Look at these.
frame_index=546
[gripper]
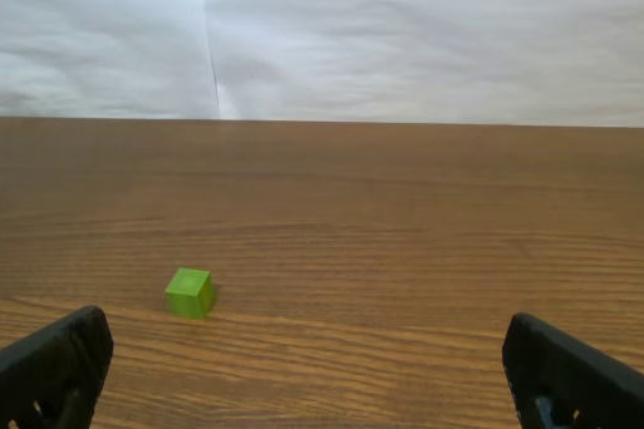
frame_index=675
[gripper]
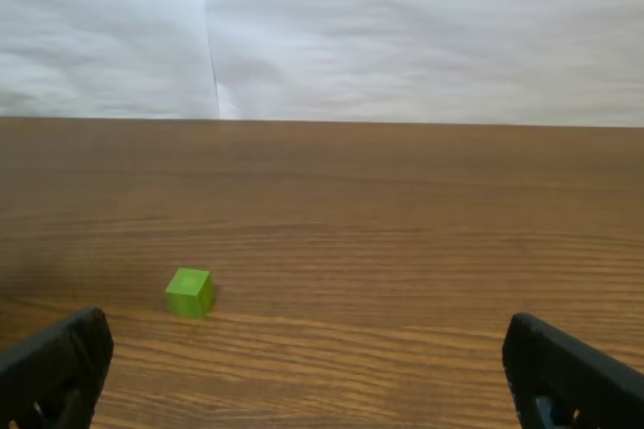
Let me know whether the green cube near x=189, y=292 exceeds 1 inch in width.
Yes.
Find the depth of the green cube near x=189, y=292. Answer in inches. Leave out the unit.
12.3
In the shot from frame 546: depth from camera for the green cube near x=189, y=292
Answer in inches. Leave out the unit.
12.3
